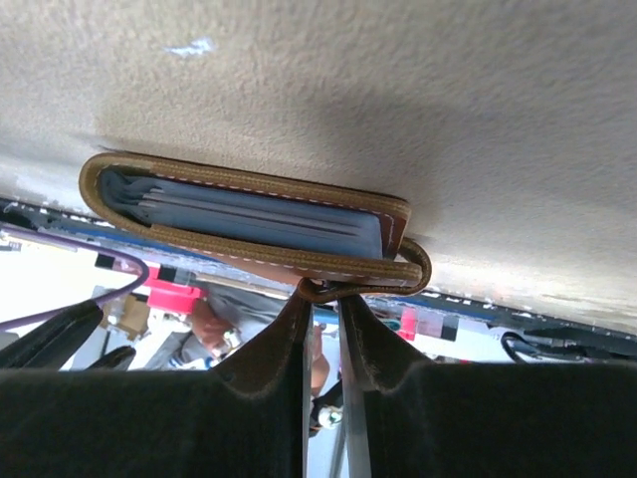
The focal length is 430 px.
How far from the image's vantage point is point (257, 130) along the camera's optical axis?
5.8 centimetres

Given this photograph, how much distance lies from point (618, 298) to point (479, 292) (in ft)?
0.319

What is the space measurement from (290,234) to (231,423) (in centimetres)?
5.2

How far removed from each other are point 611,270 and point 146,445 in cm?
11.1

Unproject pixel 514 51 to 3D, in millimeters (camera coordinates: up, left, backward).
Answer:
(14, -15, -32)

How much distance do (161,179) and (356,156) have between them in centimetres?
5.1

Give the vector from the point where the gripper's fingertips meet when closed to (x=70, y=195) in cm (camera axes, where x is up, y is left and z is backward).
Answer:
(3.7, 11.1, -4.2)

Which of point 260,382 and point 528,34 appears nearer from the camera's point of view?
point 528,34

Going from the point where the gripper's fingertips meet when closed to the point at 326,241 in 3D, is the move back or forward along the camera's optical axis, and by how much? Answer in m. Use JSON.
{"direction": "back", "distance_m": 0.060}

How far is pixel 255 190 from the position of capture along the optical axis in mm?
88

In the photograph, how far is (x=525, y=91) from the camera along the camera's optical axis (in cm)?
3.7

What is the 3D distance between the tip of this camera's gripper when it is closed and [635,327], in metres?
0.242

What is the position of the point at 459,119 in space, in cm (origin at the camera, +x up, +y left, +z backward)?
(1.2, -1.4, -4.3)

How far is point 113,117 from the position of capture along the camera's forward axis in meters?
0.066

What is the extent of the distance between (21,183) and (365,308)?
15.9 centimetres

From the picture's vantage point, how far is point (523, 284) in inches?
6.58

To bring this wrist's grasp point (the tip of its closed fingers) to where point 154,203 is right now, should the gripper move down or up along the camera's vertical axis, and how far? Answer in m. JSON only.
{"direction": "up", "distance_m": 0.025}

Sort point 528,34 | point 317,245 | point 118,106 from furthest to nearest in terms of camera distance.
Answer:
point 317,245 → point 118,106 → point 528,34

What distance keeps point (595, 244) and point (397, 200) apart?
4.0cm

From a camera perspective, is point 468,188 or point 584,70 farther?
point 468,188

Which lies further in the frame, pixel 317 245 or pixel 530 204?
pixel 317 245

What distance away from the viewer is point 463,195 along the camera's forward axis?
0.068m

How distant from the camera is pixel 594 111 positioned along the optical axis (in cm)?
3.8

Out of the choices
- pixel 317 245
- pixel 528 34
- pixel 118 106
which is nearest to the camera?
pixel 528 34

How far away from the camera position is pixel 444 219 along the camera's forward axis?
8.7 cm

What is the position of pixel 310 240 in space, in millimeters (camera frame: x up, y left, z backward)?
(0, 2, -90)

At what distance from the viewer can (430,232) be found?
0.343 feet
